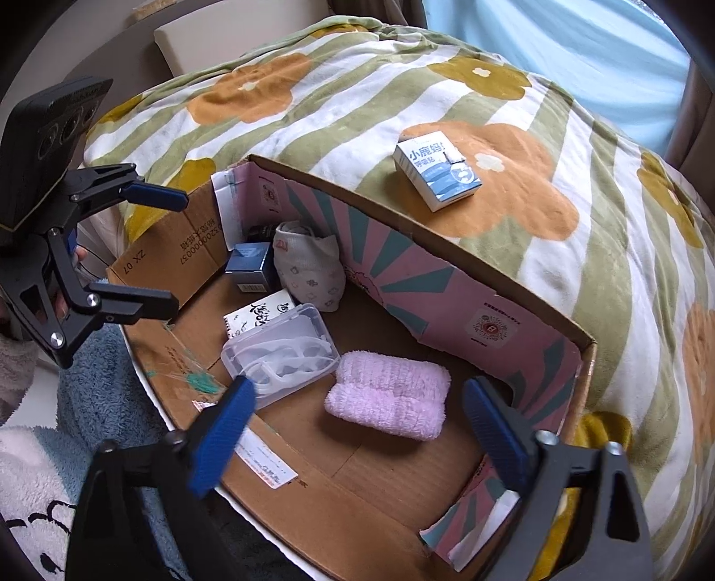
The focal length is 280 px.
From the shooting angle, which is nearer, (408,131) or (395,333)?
(395,333)

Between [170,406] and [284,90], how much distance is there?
0.615 meters

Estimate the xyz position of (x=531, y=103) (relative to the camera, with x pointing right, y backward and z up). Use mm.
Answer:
(367, -375, 428)

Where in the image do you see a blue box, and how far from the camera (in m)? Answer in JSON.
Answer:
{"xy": [249, 265], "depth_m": 0.224}

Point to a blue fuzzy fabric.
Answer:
(103, 402)

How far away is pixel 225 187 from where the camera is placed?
0.217 m

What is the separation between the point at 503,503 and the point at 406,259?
155 millimetres

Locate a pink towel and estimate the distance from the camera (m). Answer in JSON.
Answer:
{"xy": [388, 393], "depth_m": 0.171}

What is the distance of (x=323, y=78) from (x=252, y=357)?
0.577m

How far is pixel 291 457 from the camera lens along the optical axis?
14.8 cm

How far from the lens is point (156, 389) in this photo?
10.6cm

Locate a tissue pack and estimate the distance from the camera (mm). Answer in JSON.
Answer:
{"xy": [258, 313], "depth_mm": 216}

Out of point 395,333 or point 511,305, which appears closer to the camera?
point 511,305

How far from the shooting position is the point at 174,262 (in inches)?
8.26

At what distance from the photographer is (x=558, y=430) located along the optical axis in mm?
97

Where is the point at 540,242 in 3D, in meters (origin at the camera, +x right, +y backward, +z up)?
(0.198, -0.245, 0.069)

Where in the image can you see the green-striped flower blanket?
(604, 268)

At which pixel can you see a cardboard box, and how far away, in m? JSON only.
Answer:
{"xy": [357, 473], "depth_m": 0.171}

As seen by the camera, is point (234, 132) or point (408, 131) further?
point (234, 132)

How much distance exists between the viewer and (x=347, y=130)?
36.2cm

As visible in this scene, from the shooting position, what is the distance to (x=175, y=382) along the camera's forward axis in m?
0.127

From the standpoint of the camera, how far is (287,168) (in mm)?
201

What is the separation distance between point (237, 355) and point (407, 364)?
12.8 cm
